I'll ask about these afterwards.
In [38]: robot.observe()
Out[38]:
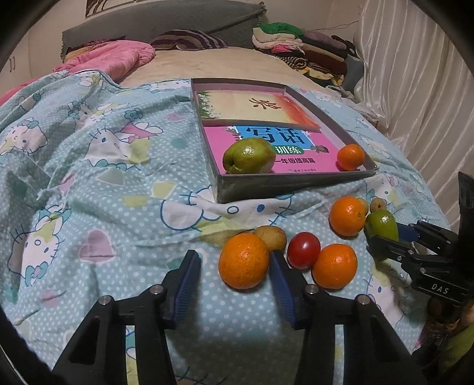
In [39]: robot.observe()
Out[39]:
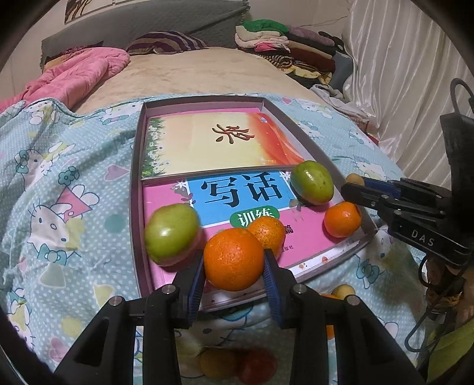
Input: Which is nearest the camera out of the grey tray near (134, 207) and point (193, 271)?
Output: point (193, 271)
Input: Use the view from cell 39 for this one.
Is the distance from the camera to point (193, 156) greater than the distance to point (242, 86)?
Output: no
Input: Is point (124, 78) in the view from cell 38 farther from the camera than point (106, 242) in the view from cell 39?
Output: yes
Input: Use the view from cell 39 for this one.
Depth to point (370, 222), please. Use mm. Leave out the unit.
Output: 160
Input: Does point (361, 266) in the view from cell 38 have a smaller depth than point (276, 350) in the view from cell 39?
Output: no
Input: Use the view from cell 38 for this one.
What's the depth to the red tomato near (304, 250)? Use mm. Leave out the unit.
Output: 127
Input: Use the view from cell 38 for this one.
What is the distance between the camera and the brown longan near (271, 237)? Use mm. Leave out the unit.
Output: 132
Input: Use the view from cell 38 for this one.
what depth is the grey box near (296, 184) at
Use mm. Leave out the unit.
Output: 160
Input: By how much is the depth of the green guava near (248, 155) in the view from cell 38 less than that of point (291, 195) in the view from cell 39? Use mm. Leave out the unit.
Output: 48
